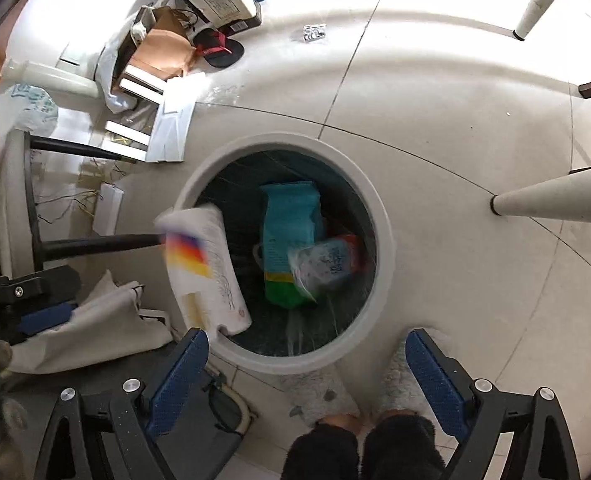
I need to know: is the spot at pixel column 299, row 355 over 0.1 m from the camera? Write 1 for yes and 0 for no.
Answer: 1
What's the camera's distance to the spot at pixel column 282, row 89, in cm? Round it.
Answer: The depth is 51 cm.
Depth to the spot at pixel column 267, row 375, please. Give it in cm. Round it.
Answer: Roughly 54 cm from the viewpoint.
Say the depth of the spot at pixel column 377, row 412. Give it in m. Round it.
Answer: I'd say 0.41 m.
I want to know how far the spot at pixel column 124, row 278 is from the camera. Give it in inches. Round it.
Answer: I'd say 27 in.
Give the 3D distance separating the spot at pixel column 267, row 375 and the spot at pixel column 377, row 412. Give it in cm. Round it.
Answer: Around 26 cm.
